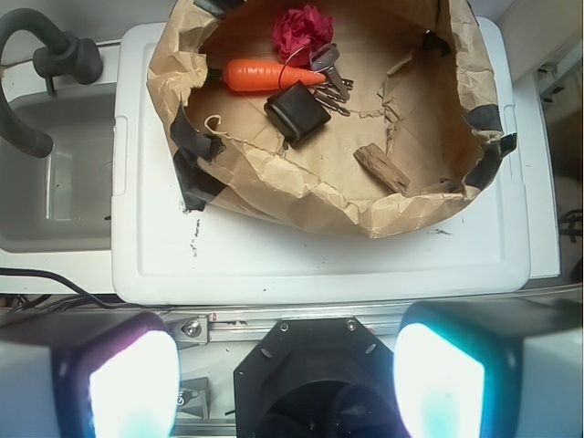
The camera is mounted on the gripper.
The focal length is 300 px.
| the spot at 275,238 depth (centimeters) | 30.7 |
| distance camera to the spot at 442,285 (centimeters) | 29.5 |
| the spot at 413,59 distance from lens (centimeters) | 30.0 |
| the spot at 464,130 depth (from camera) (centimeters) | 27.7 |
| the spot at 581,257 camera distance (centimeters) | 29.6 |
